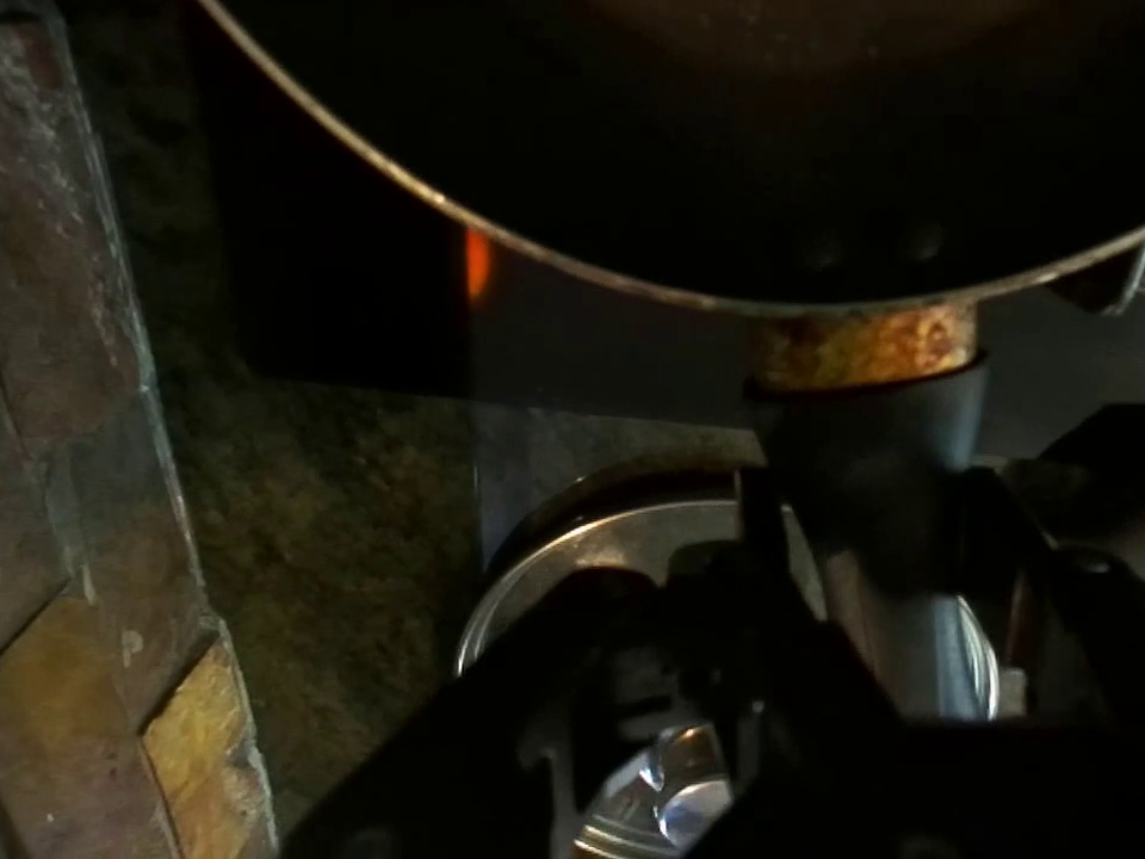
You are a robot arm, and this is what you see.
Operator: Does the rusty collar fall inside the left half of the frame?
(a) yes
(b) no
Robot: b
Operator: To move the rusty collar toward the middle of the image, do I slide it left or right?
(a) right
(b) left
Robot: b
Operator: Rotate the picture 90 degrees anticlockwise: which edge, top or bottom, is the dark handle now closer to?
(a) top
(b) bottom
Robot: a
